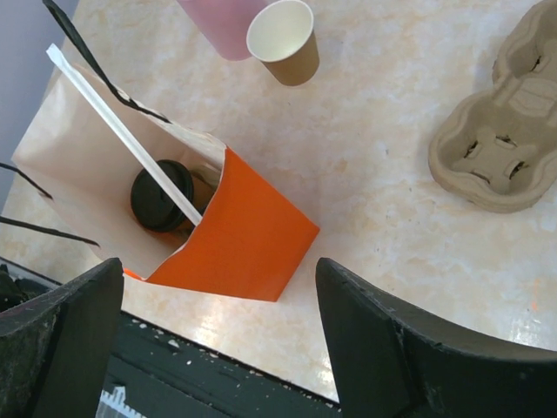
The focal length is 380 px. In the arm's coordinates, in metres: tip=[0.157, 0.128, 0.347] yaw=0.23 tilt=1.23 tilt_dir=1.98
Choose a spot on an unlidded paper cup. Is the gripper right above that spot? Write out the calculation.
Unlidded paper cup: pixel (281, 38)
Spot straight below the gripper: (352, 310)
Error right in the image ~ -0.046 m
Error up in the image ~ 0.344 m
Image right, in the arm's axes = (cos(yaw), sin(yaw)) = (cos(0.23), sin(0.23)) = (0.974, 0.228)
Image up, in the arm's axes = (-sin(yaw), cos(yaw)) = (-0.228, 0.974)
Move = error right * image right + error up * image up = -0.046 * (0.974, 0.228) + 0.344 * (-0.228, 0.974) = (-0.123, 0.325) m
New position = tip + move = (0.157, 0.128) + (-0.123, 0.325) = (0.034, 0.453) m
Distance to move = sqrt((-0.123)**2 + 0.325**2) = 0.347 m
Lined up (within 0.02 m)? 0.347 >= 0.02, so no
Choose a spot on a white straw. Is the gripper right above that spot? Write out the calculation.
White straw: pixel (70, 73)
Spot straight below the gripper: (352, 310)
Error right in the image ~ -0.198 m
Error up in the image ~ 0.208 m
Image right, in the arm's axes = (cos(yaw), sin(yaw)) = (cos(0.23), sin(0.23)) = (0.974, 0.228)
Image up, in the arm's axes = (-sin(yaw), cos(yaw)) = (-0.228, 0.974)
Move = error right * image right + error up * image up = -0.198 * (0.974, 0.228) + 0.208 * (-0.228, 0.974) = (-0.240, 0.157) m
New position = tip + move = (0.157, 0.128) + (-0.240, 0.157) = (-0.083, 0.285) m
Distance to move = sqrt((-0.240)**2 + 0.157**2) = 0.287 m
Lined up (within 0.02 m)? 0.287 >= 0.02, so no
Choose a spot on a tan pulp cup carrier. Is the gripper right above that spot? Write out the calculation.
Tan pulp cup carrier: pixel (506, 139)
Spot straight below the gripper: (352, 310)
Error right in the image ~ 0.176 m
Error up in the image ~ 0.164 m
Image right, in the arm's axes = (cos(yaw), sin(yaw)) = (cos(0.23), sin(0.23)) = (0.974, 0.228)
Image up, in the arm's axes = (-sin(yaw), cos(yaw)) = (-0.228, 0.974)
Move = error right * image right + error up * image up = 0.176 * (0.974, 0.228) + 0.164 * (-0.228, 0.974) = (0.134, 0.200) m
New position = tip + move = (0.157, 0.128) + (0.134, 0.200) = (0.291, 0.328) m
Distance to move = sqrt(0.134**2 + 0.200**2) = 0.241 m
Lined up (within 0.02 m)? 0.241 >= 0.02, so no
